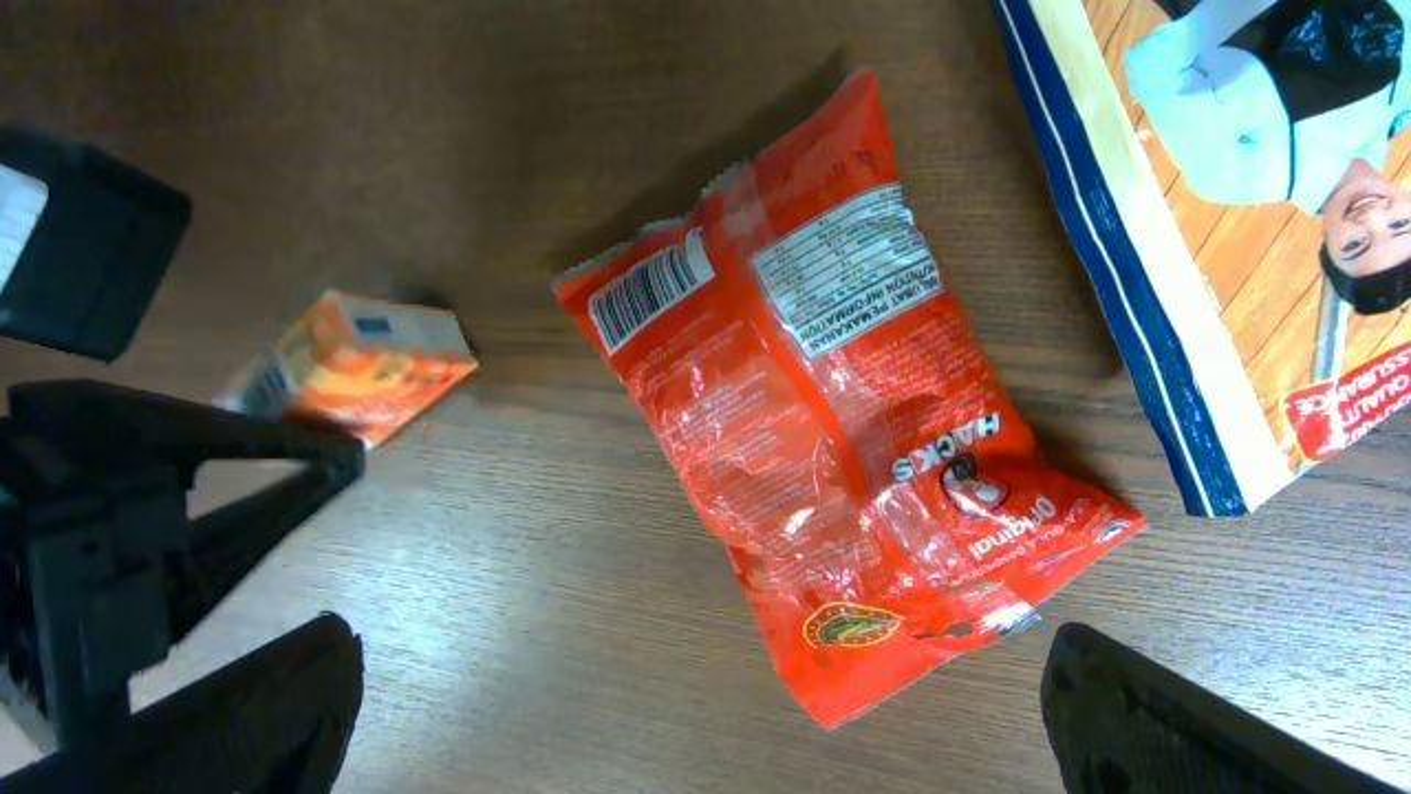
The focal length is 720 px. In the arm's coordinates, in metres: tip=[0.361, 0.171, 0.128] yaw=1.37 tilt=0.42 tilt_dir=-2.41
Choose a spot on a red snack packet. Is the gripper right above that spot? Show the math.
Red snack packet: at (849, 398)
Where the gripper would land: (829, 465)
Offset right in the picture ≈ 0.005 m
Offset up in the picture ≈ 0.018 m
Picture right, in the arm's axes = (cos(yaw), sin(yaw)) = (cos(1.37), sin(1.37)) = (0.199, 0.980)
Picture up, in the arm's axes = (-sin(yaw), cos(yaw)) = (-0.980, 0.199)
Move = offset right * picture right + offset up * picture up = 0.005 * (0.199, 0.980) + 0.018 * (-0.980, 0.199) = (-0.017, 0.008) m
Target = tip + move = (0.361, 0.171) + (-0.017, 0.008) = (0.344, 0.179) m
Distance to move = sqrt((-0.017)^2 + 0.008^2) = 0.019 m
Lined up (within 0.02 m)? 0.019 < 0.02, so yes
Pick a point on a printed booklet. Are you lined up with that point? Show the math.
Printed booklet: at (1235, 243)
Where the gripper would land: (829, 465)
Offset right in the picture ≈ 0.082 m
Offset up in the picture ≈ 0.058 m
Picture right, in the arm's axes = (cos(yaw), sin(yaw)) = (cos(1.37), sin(1.37)) = (0.199, 0.980)
Picture up, in the arm's axes = (-sin(yaw), cos(yaw)) = (-0.980, 0.199)
Move = offset right * picture right + offset up * picture up = 0.082 * (0.199, 0.980) + 0.058 * (-0.980, 0.199) = (-0.041, 0.092) m
Target = tip + move = (0.361, 0.171) + (-0.041, 0.092) = (0.320, 0.263) m
Distance to move = sqrt((-0.041)^2 + 0.092^2) = 0.101 m
Lined up (within 0.02 m)? 0.101 >= 0.02, so no
